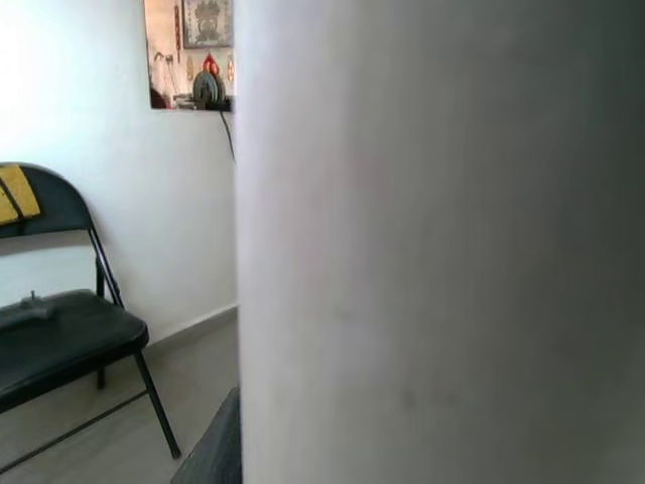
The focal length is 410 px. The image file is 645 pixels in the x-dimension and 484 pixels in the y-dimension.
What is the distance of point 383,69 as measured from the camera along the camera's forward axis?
1.43 inches

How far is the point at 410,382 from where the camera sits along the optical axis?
46 mm

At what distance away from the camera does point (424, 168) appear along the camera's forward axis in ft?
0.130

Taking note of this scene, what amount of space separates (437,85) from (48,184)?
111.5 centimetres

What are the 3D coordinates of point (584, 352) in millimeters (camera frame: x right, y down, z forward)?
(29, 13, 44)

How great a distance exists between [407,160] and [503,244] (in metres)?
0.013

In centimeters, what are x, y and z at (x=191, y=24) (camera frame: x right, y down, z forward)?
(-37.1, -60.7, 116.4)

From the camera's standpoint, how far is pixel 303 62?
0.042 meters

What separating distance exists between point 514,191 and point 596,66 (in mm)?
12

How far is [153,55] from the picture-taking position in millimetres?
1096

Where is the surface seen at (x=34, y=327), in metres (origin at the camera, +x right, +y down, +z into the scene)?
(-0.603, 0.190, 0.855)

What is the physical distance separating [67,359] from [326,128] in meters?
0.942

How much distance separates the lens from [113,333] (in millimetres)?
861

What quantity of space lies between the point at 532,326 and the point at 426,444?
0.061 ft

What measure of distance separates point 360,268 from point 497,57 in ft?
0.076

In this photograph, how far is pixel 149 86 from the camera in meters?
1.106

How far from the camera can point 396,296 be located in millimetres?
43

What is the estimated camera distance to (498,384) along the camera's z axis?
46 mm
